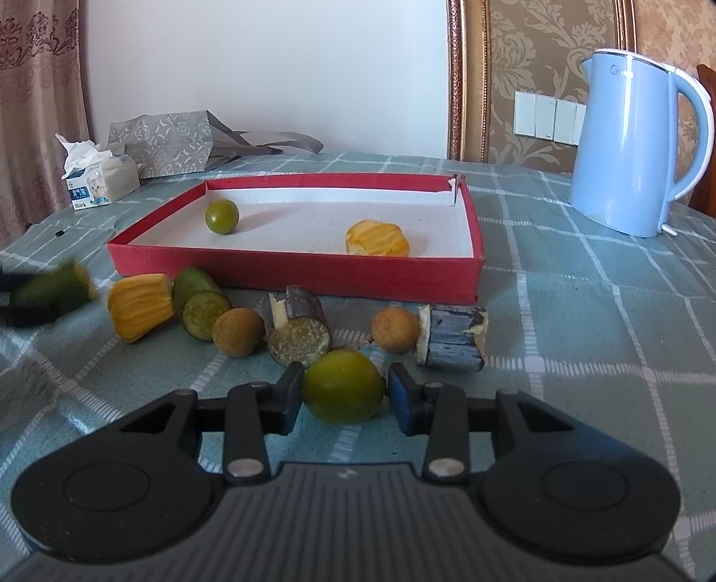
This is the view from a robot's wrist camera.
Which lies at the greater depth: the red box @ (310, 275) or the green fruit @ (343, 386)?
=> The red box sits farther back.
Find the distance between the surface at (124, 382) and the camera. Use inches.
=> Roughly 6.7 in.
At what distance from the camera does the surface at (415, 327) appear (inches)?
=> It's roughly 7.3 in from the lens.
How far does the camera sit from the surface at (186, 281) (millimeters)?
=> I'd say 206 mm.
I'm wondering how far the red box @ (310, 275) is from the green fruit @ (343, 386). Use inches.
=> The distance is about 4.5 in.
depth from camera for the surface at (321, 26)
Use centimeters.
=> Around 62.7 cm.
